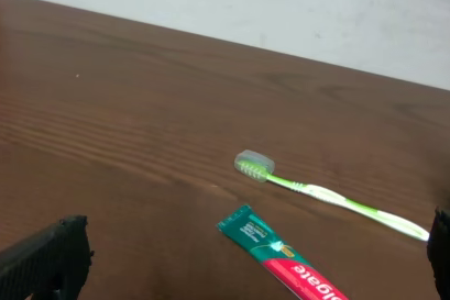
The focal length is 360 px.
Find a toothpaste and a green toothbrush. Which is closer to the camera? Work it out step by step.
Toothpaste: at (243, 226), depth ≈ 29.0 cm
Green toothbrush: at (253, 164), depth ≈ 35.4 cm
Depths: 29.0 < 35.4
Closer to the camera: toothpaste
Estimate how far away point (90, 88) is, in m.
0.44
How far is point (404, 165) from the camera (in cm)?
41.2
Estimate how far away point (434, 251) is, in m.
0.09
